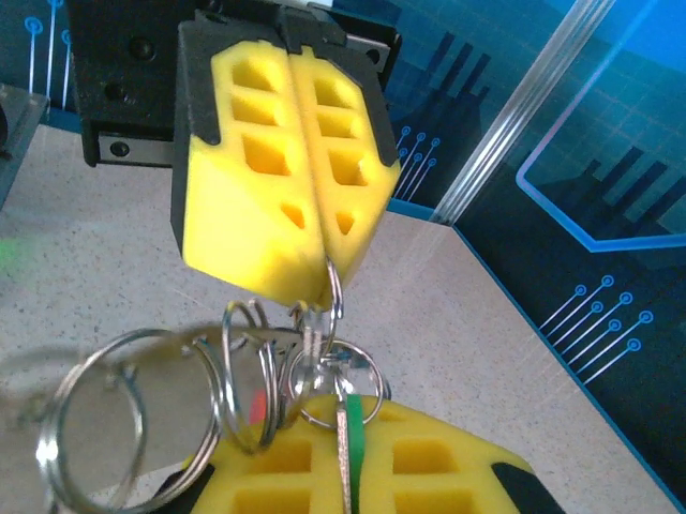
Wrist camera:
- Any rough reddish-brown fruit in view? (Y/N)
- N
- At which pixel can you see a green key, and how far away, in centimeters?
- (355, 440), 6.9 cm
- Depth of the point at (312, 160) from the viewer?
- approx. 9.5 cm
